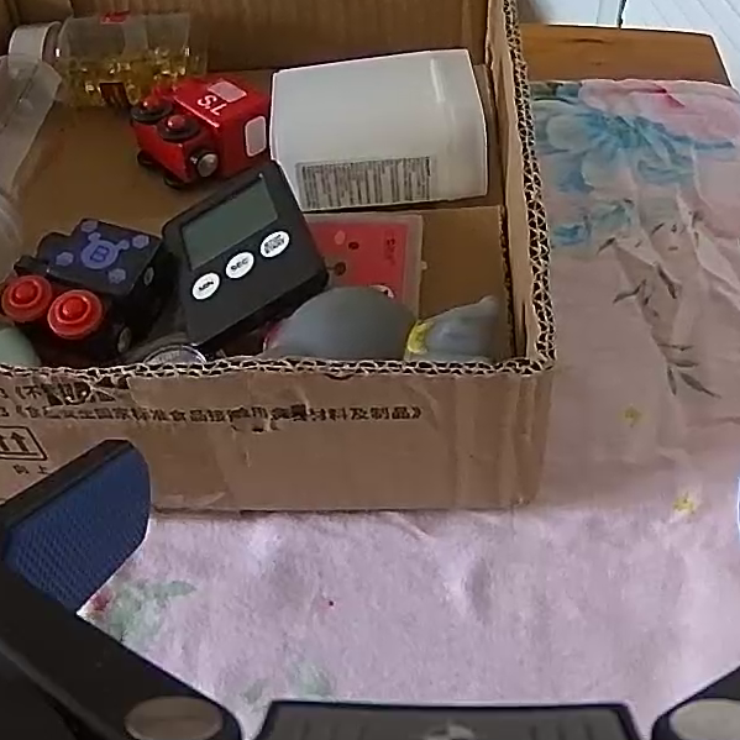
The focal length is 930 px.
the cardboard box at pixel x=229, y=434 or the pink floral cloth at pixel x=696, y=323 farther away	The pink floral cloth
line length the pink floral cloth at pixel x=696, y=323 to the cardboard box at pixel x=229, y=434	18.9 centimeters
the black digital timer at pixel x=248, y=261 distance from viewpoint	30.8 centimeters
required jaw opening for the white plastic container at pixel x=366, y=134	8.1 centimeters
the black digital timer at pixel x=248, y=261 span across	5.1 centimeters
